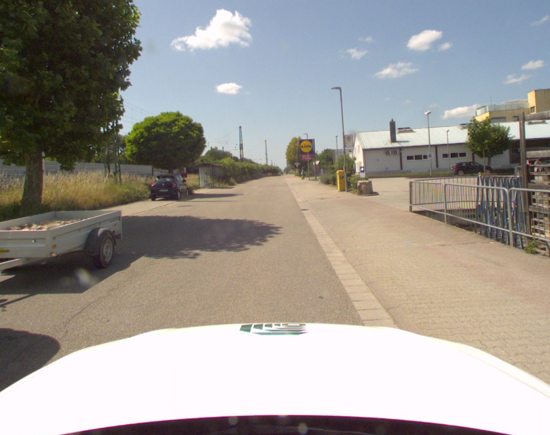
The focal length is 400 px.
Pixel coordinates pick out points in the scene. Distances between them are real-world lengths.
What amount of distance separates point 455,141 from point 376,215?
5094 centimetres

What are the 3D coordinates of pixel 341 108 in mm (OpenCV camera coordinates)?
(4109, -6679, 24378)

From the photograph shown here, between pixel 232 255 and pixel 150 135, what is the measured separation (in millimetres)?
20889

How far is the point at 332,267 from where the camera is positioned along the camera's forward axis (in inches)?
256

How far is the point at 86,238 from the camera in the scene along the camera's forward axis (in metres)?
6.51

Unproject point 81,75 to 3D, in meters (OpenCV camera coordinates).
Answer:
(-5.67, -4.11, 11.30)

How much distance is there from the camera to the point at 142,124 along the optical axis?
2642cm

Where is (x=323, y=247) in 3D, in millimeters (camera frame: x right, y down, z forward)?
(950, 547, 8089)

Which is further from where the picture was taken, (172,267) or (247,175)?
(247,175)

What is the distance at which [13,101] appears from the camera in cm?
1024

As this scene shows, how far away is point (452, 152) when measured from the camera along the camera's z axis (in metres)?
64.9

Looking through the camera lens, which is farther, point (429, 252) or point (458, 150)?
point (458, 150)

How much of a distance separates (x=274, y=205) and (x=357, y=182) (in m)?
6.40

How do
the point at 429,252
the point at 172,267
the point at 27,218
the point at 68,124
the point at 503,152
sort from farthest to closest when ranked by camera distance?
the point at 503,152 → the point at 68,124 → the point at 429,252 → the point at 172,267 → the point at 27,218

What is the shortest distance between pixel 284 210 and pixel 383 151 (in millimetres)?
46551

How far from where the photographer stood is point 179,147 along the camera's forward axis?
2711 centimetres

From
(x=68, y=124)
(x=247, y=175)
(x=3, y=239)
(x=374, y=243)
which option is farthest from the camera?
(x=247, y=175)

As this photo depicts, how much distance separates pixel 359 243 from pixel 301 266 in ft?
6.71

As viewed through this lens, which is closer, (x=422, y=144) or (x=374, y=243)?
(x=374, y=243)

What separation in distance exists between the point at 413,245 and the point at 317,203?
10.3 m

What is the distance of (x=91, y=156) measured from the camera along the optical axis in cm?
1350

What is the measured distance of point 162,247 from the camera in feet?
27.9

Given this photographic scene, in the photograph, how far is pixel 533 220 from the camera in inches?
292
